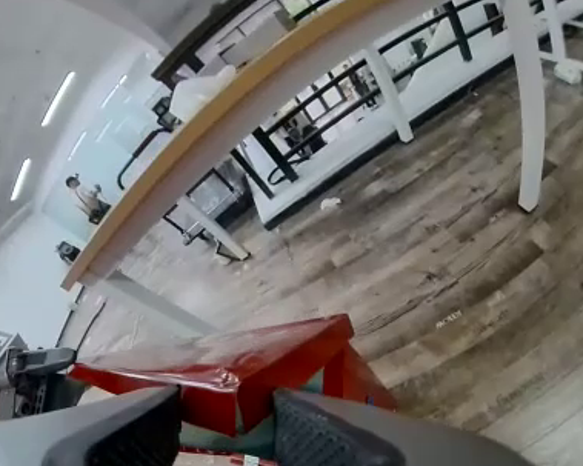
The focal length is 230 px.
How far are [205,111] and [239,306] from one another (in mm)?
1011

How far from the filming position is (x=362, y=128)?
141.6 cm

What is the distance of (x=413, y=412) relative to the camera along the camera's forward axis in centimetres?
51.0

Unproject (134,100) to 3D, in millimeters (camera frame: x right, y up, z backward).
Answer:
(-3085, 3008, -3991)

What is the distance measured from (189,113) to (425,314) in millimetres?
791

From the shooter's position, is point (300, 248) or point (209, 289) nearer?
point (300, 248)

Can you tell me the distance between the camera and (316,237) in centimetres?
116.0

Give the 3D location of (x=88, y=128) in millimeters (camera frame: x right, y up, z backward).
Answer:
(-4170, 2557, -3720)

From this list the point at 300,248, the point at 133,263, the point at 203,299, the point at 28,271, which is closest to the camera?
the point at 300,248

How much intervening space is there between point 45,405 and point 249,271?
3.680 feet

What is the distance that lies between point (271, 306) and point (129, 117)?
538.5 cm

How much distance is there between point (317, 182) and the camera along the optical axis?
132.2 cm

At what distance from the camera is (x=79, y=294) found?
4167 millimetres

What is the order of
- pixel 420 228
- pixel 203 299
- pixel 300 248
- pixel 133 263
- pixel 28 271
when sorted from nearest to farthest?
pixel 420 228 → pixel 300 248 → pixel 203 299 → pixel 133 263 → pixel 28 271

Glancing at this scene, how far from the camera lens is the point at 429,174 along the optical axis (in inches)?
40.97

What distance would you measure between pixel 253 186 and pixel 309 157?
1.498ft

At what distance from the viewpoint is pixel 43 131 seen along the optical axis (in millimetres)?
3145

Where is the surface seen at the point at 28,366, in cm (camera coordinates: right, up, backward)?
(-33.0, -16.3, -14.0)

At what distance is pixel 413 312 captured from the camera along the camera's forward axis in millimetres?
706

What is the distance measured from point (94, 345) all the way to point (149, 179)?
2997 millimetres

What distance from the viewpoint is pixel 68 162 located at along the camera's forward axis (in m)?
3.791

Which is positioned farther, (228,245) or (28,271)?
(28,271)
